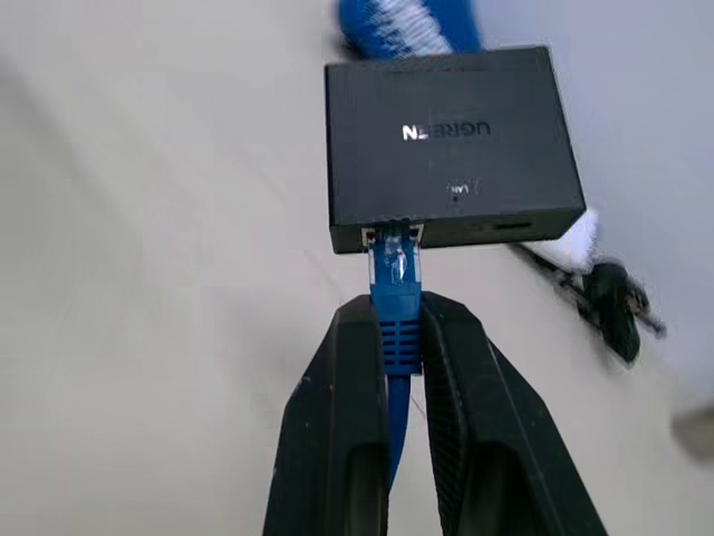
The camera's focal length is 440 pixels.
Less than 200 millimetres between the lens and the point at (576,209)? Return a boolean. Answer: True
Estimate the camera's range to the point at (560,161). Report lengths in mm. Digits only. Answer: 97
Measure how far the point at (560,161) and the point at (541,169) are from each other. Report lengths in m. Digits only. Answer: 0.005
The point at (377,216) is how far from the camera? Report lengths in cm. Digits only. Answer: 9.5
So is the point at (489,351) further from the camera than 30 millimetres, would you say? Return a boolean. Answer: True
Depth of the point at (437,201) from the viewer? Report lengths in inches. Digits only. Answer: 3.8
